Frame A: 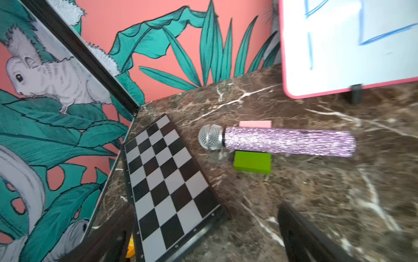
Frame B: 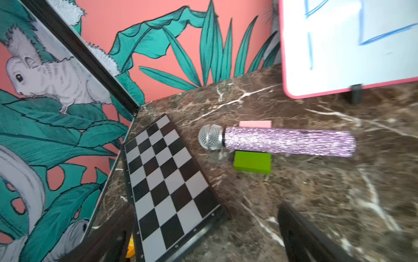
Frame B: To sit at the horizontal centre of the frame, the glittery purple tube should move left.
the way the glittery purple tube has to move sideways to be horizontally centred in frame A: left.
